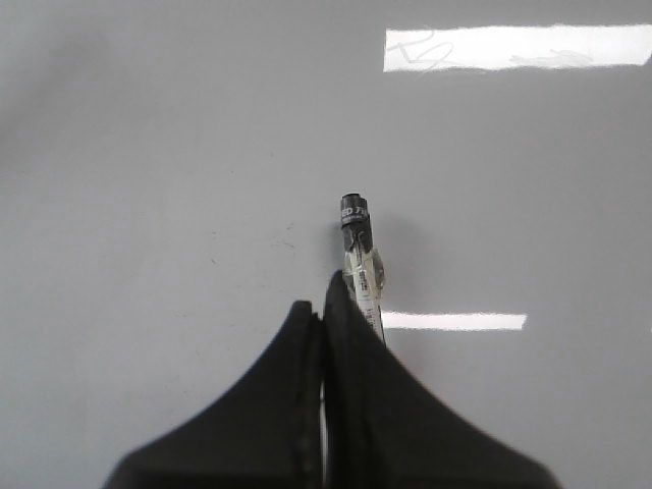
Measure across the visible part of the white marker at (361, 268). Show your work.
Real size ≈ 2.9 cm
Opposite edges: (344, 269), (383, 267)
Apparent size = √((383 − 344)² + (269 − 267)²) = 39 px
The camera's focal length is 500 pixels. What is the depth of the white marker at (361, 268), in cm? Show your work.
Depth = focal length × real size ÷ apparent size = 500 × 2.9 ÷ 39 = 37.2 cm
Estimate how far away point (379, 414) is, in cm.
6.9
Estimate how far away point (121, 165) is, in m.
0.388
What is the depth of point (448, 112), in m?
0.401
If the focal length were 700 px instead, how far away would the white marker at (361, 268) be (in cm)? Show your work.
Depth = focal length × real size ÷ apparent size = 700 × 2.9 ÷ 39 = 52.1 cm
